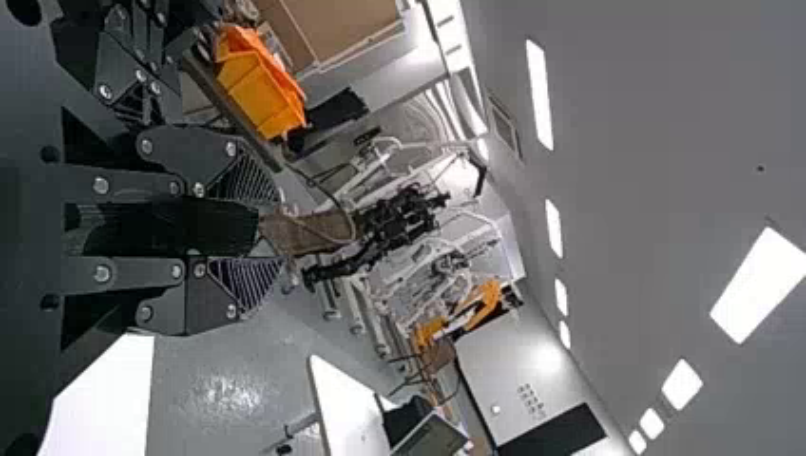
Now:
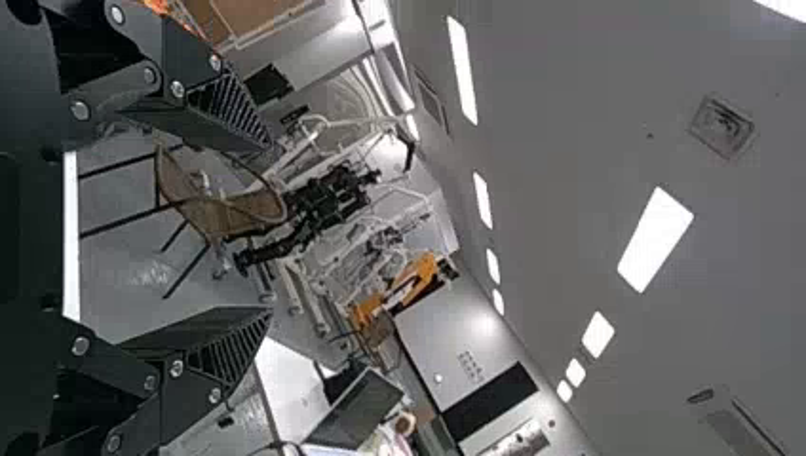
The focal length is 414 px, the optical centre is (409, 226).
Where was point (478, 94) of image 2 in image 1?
[555, 118]
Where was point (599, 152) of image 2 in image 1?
[693, 185]
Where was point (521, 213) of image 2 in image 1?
[597, 245]
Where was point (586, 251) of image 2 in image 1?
[671, 291]
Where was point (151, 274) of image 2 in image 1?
hidden
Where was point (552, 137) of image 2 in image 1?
[636, 166]
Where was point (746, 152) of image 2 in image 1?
out of view
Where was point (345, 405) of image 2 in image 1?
[406, 449]
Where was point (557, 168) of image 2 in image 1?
[641, 199]
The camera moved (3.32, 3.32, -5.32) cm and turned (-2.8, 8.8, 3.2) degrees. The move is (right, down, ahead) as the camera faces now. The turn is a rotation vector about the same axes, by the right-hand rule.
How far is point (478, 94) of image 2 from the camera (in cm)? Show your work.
Match in image 1: (555, 118)
Lens distortion: small
Corrected for the turn = (555, 118) rotated by (2.8, -8.8, -3.2) degrees = (482, 95)
Disparity in x = 482 - 478 = 4 px, too small to triangulate
Depth ~ 428.2 cm
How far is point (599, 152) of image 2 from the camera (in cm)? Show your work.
Match in image 1: (693, 185)
Lens distortion: small
Corrected for the turn = (693, 185) rotated by (2.8, -8.8, -3.2) degrees = (606, 156)
Disparity in x = 606 - 599 = 7 px, too small to triangulate
Depth ~ 293.6 cm
